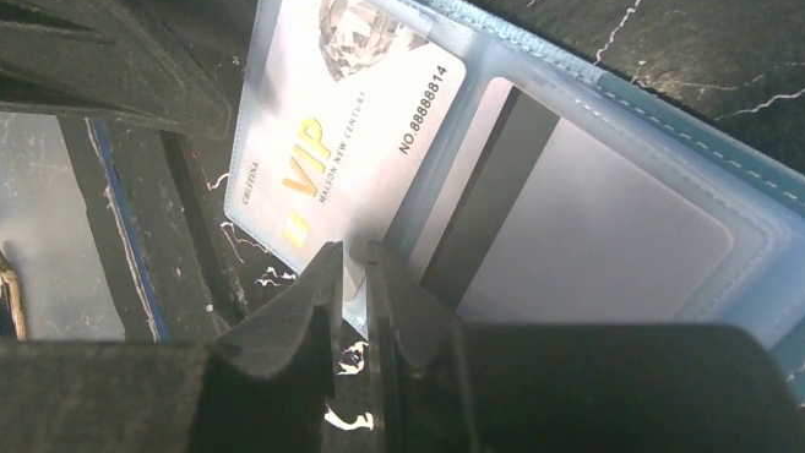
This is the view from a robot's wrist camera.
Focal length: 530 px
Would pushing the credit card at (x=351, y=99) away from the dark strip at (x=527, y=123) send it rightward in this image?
No

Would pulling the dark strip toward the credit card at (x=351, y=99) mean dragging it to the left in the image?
Yes

